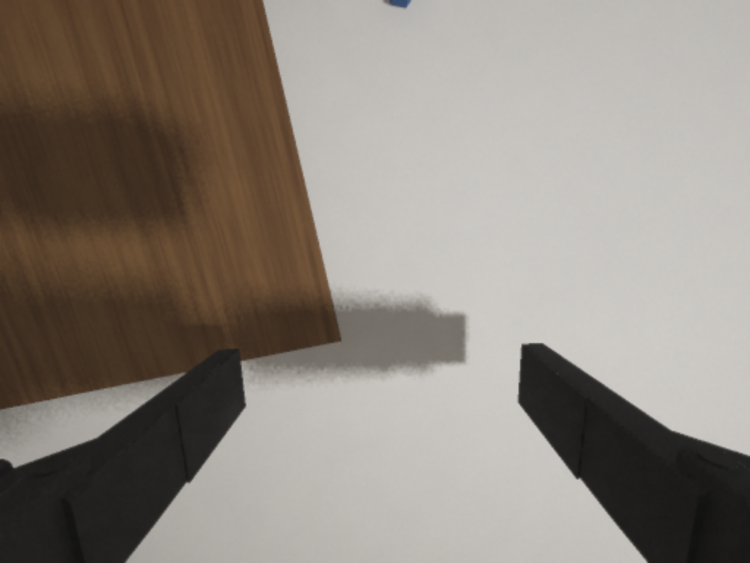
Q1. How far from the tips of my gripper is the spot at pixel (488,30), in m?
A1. 0.132

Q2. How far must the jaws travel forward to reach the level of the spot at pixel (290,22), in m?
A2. 0.030

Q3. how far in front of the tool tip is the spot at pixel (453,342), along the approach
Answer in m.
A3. 0.030

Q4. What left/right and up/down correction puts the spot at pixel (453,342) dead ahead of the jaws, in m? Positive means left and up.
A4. [-0.032, 0.000]

